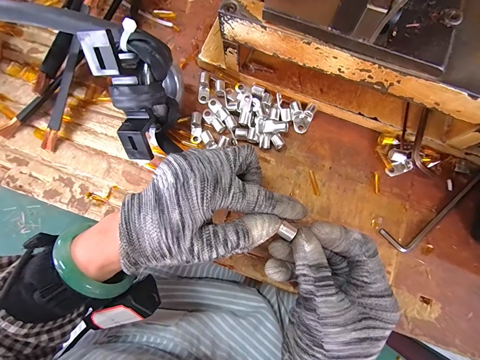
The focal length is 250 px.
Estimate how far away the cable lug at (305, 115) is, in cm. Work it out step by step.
Edges: (298, 101), (298, 133)
Actual size ≈ 3.3 cm
Size in pixels = 133 - 101 = 32 px
Depth = focal length · actual size / size in pixels = 250 · 3.3 / 32 = 25.8 cm
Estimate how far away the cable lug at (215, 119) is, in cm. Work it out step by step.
Edges: (203, 111), (224, 130)
Actual size ≈ 2.9 cm
Size in pixels = √((224 - 203)² + (130 - 111)²) = 28 px
Depth = focal length · actual size / size in pixels = 250 · 2.9 / 28 = 25.9 cm
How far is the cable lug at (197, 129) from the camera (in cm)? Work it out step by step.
Edges: (196, 111), (196, 143)
Actual size ≈ 3.3 cm
Size in pixels = 143 - 111 = 32 px
Depth = focal length · actual size / size in pixels = 250 · 3.3 / 32 = 25.8 cm
